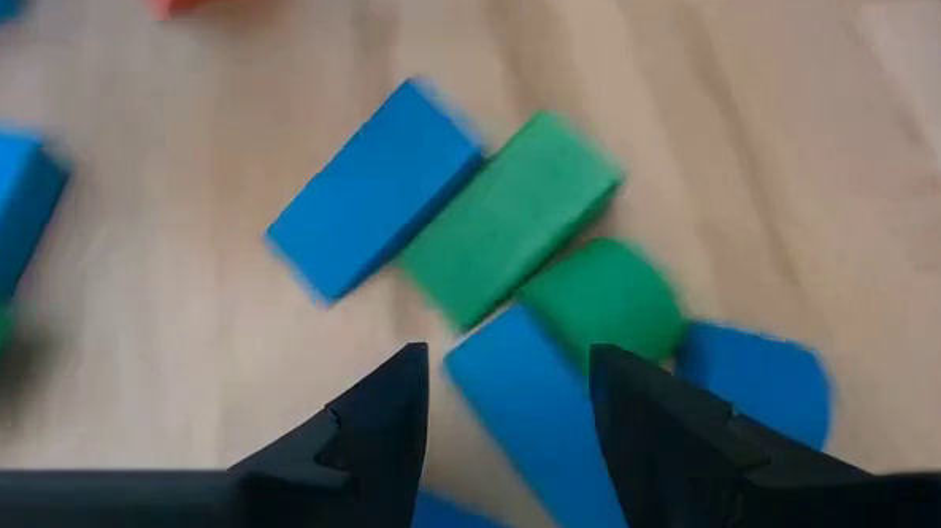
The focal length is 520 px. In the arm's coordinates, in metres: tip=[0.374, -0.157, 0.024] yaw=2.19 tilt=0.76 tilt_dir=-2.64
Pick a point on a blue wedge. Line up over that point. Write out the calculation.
Blue wedge: at (545, 416)
Spot straight below the gripper: (496, 388)
Error right in the image ≈ 0.011 m
Error up in the image ≈ -0.007 m
Image right, in the arm's axes = (cos(yaw), sin(yaw)) = (cos(2.19), sin(2.19)) = (-0.580, 0.814)
Image up, in the arm's axes = (-sin(yaw), cos(yaw)) = (-0.814, -0.580)
Move = error right × image right + error up × image up = 0.011 × (-0.580, 0.814) + (-0.007) × (-0.814, -0.580) = (-0.001, 0.013) m
Target = tip + move = (0.374, -0.157) + (-0.001, 0.013) = (0.373, -0.144) m
Distance to move = √((-0.001)² + 0.013²) = 0.013 m
Lined up before the move (within 0.02 m)? 0.013 < 0.02, so yes
